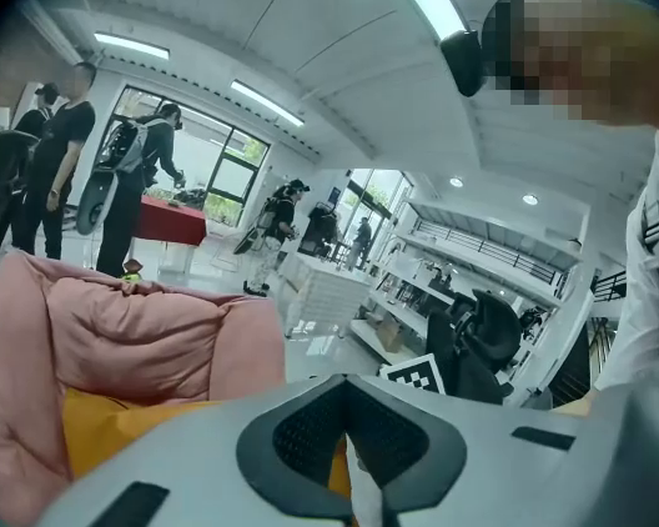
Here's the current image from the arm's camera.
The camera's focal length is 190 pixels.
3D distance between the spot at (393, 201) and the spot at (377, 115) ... 3.73 meters
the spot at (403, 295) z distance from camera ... 2.24 meters
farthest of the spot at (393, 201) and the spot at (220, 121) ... the spot at (393, 201)
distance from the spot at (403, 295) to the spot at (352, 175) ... 4.01 meters
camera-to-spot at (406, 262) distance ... 2.18 meters
